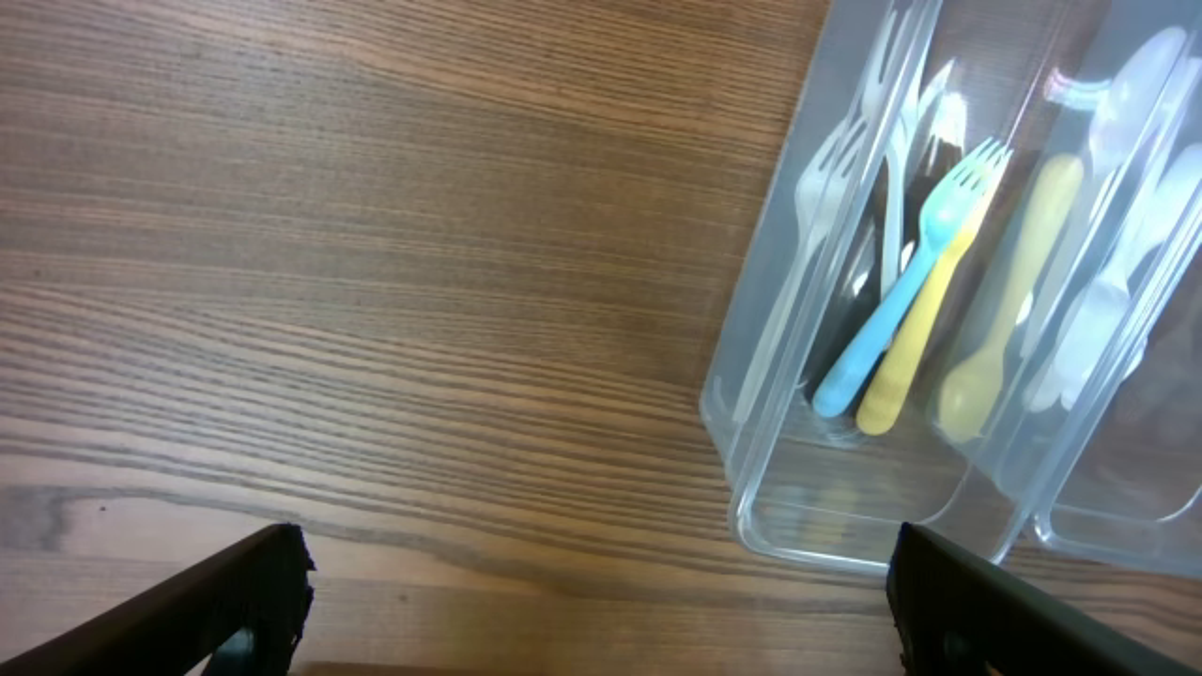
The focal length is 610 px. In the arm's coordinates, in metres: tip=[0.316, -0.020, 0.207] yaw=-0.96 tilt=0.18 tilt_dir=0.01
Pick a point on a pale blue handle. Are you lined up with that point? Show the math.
Pale blue handle: pixel (846, 378)
Going straight down, the gripper lands at: (556, 272)
Gap right in the image ≈ 0.157 m
Gap up in the image ≈ -0.060 m
Image right, in the arm's axes = (cos(yaw), sin(yaw)) = (cos(-0.96), sin(-0.96)) = (0.574, -0.819)
Image up, in the arm's axes = (-sin(yaw), cos(yaw)) = (0.819, 0.574)
Move = gap right × image right + gap up × image up = 0.157 × (0.574, -0.819) + (-0.060) × (0.819, 0.574) = (0.041, -0.163) m
Goal = tip + move = (0.316, -0.020) + (0.041, -0.163) = (0.357, -0.183) m
Length of the move = √(0.041² + (-0.163)²) = 0.168 m
Lined up (within 0.02 m)? 0.168 ≥ 0.02, so no
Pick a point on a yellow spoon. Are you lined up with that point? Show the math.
Yellow spoon: pixel (970, 391)
Going straight down, the gripper lands at: (556, 272)
Gap right in the image ≈ 0.236 m
Gap up in the image ≈ -0.073 m
Image right, in the arm's axes = (cos(yaw), sin(yaw)) = (cos(-0.96), sin(-0.96)) = (0.574, -0.819)
Image up, in the arm's axes = (-sin(yaw), cos(yaw)) = (0.819, 0.574)
Move = gap right × image right + gap up × image up = 0.236 × (0.574, -0.819) + (-0.073) × (0.819, 0.574) = (0.076, -0.235) m
Goal = tip + move = (0.316, -0.020) + (0.076, -0.235) = (0.392, -0.255) m
Length of the move = √(0.076² + (-0.235)²) = 0.247 m
Lined up (within 0.02 m)? 0.247 ≥ 0.02, so no
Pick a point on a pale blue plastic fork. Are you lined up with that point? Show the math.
Pale blue plastic fork: pixel (953, 198)
Going straight down, the gripper lands at: (556, 272)
Gap right in the image ≈ 0.204 m
Gap up in the image ≈ 0.037 m
Image right, in the arm's axes = (cos(yaw), sin(yaw)) = (cos(-0.96), sin(-0.96)) = (0.574, -0.819)
Image up, in the arm's axes = (-sin(yaw), cos(yaw)) = (0.819, 0.574)
Move = gap right × image right + gap up × image up = 0.204 × (0.574, -0.819) + 0.037 × (0.819, 0.574) = (0.147, -0.146) m
Goal = tip + move = (0.316, -0.020) + (0.147, -0.146) = (0.463, -0.166) m
Length of the move = √(0.147² + (-0.146)²) = 0.207 m
Lined up (within 0.02 m)? 0.207 ≥ 0.02, so no
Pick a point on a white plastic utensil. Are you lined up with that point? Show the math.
White plastic utensil: pixel (1124, 109)
Going straight down, the gripper lands at: (556, 272)
Gap right in the image ≈ 0.289 m
Gap up in the image ≈ 0.081 m
Image right, in the arm's axes = (cos(yaw), sin(yaw)) = (cos(-0.96), sin(-0.96)) = (0.574, -0.819)
Image up, in the arm's axes = (-sin(yaw), cos(yaw)) = (0.819, 0.574)
Move = gap right × image right + gap up × image up = 0.289 × (0.574, -0.819) + 0.081 × (0.819, 0.574) = (0.232, -0.190) m
Goal = tip + move = (0.316, -0.020) + (0.232, -0.190) = (0.548, -0.210) m
Length of the move = √(0.232² + (-0.190)²) = 0.300 m
Lined up (within 0.02 m)? 0.300 ≥ 0.02, so no
